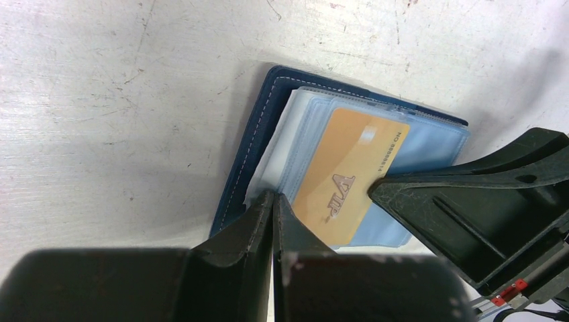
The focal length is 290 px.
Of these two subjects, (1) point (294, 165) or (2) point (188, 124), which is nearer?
(2) point (188, 124)

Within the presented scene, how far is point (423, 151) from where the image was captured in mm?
174

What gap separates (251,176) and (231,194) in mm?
14

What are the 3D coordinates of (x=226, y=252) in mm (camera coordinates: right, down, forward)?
(-14, 22, 74)

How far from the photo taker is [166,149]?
0.118m

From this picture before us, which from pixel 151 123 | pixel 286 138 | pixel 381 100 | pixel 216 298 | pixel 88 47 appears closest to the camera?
pixel 216 298

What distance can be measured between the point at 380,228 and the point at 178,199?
0.440ft

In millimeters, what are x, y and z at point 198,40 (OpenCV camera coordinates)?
(-30, -44, 103)

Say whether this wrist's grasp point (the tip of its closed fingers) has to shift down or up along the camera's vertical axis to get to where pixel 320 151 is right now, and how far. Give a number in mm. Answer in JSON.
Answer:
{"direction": "up", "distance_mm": 23}

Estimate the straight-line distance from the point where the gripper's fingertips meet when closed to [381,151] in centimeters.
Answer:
6.4

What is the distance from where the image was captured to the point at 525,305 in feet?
0.522

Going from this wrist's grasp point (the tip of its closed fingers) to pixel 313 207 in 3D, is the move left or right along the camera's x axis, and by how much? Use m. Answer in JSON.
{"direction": "right", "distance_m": 0.022}

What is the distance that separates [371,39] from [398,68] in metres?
0.027

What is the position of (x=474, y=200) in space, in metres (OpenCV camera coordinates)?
(0.109, 0.021, 0.163)

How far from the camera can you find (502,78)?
19.8 cm

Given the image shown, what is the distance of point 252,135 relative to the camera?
0.130 m

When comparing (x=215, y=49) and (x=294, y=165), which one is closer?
(x=215, y=49)

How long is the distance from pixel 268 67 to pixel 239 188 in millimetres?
58

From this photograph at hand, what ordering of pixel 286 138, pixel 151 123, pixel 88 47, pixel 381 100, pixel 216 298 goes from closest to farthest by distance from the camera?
1. pixel 216 298
2. pixel 88 47
3. pixel 151 123
4. pixel 286 138
5. pixel 381 100

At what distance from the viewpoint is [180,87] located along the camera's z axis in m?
0.109

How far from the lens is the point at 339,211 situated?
17.1 centimetres

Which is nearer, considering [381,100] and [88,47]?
[88,47]

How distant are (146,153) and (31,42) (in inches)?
1.90

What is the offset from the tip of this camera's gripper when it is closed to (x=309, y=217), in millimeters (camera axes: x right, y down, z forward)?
(20, 12, 13)

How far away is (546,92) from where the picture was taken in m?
0.234

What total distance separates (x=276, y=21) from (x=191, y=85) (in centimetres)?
4.1

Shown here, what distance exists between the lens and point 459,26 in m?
0.156
